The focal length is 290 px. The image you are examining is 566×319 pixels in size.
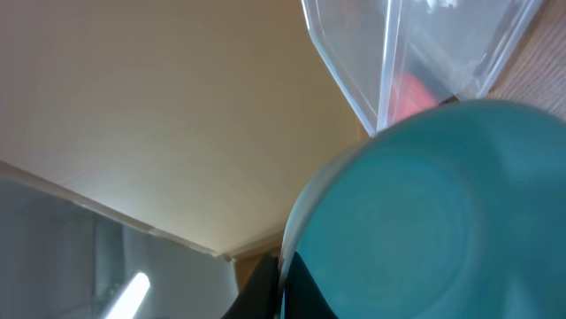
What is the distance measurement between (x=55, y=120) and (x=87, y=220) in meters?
2.089

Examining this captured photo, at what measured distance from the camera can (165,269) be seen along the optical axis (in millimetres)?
2415

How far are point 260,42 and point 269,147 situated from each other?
13.07 inches

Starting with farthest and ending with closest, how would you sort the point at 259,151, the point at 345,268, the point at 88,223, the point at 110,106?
the point at 88,223 > the point at 259,151 > the point at 110,106 > the point at 345,268

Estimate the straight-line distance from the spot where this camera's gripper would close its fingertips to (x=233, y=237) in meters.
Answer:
1.207

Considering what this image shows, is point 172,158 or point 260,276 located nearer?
point 260,276

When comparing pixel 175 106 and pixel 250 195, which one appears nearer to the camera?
pixel 175 106

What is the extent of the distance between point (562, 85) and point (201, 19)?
0.446 m

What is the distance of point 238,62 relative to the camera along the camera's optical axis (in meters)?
0.544

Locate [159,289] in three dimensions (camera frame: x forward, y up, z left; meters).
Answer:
(2.363, -1.083, 1.001)

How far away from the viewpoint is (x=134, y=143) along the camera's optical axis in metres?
0.631

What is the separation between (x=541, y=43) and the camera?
0.192 metres

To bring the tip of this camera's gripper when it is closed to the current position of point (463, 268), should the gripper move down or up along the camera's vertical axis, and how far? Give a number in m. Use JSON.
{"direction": "down", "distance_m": 0.019}

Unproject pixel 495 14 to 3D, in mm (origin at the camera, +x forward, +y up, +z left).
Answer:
(211, 107, -160)

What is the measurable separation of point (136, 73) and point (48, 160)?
29.5 cm

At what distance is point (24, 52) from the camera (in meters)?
0.419

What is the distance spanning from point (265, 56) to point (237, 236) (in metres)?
0.894

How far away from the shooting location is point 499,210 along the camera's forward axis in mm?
130

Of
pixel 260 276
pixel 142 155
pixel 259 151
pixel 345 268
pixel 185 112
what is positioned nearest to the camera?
pixel 260 276

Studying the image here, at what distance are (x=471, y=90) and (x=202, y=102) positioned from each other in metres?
0.475

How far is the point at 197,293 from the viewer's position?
93.40 inches

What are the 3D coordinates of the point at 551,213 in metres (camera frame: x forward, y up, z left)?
(0.119, -0.023, -0.113)

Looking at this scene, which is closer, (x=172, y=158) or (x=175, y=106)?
(x=175, y=106)

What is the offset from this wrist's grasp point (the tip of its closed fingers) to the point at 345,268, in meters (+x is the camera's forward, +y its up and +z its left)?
(0.036, -0.015, -0.030)

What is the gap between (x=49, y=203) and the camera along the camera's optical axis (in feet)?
6.643

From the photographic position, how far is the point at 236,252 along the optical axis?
142.0 cm

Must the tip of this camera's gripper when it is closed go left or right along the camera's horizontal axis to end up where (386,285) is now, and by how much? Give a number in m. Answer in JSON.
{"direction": "right", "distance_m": 0.050}
